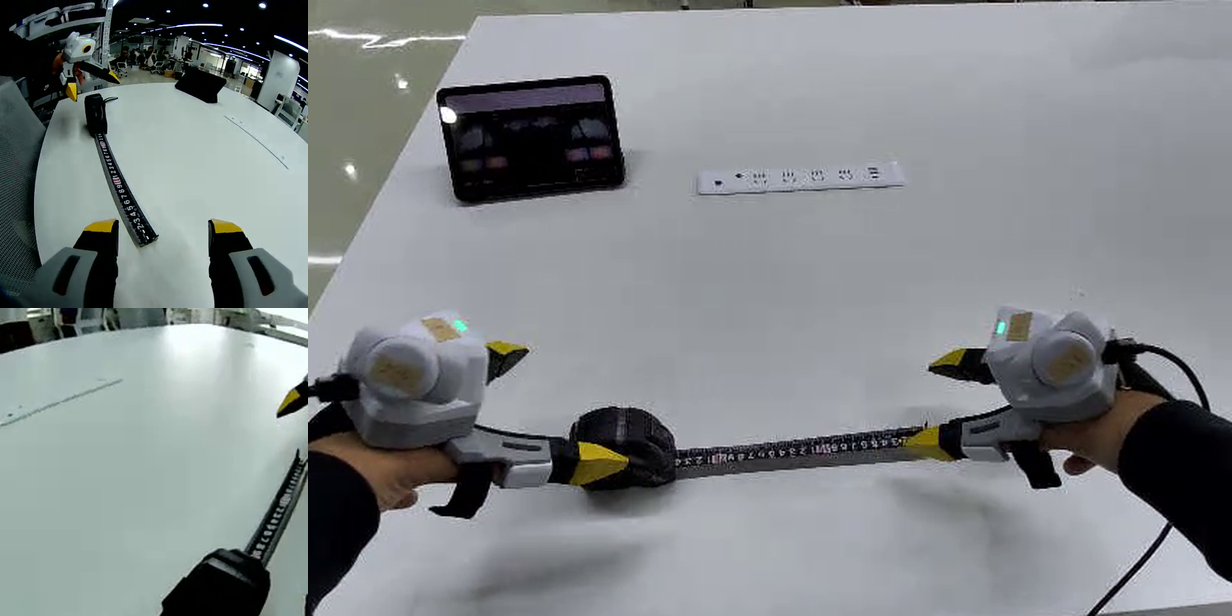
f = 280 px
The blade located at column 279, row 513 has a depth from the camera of 29.4 cm.
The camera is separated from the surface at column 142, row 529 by 27.3 cm.
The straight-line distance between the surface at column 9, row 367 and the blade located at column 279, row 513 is 88.5 cm.
